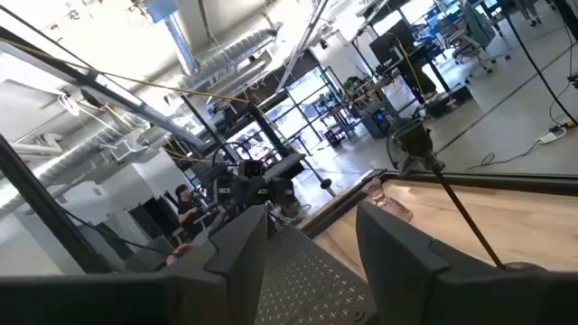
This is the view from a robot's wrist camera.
tell me up or down in the wrist image to point at the black perforated tray near (313, 292) down
Along the approach vector, what's the offset from the TCP to the black perforated tray near (313, 292) in m? 0.111
